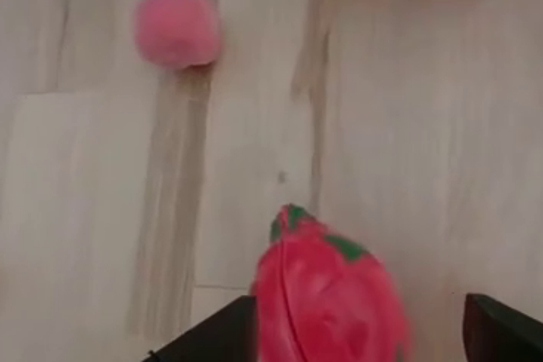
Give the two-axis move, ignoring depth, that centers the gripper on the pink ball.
left: 2.4 inches, up: 2.6 inches
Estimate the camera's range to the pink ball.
7.0 inches
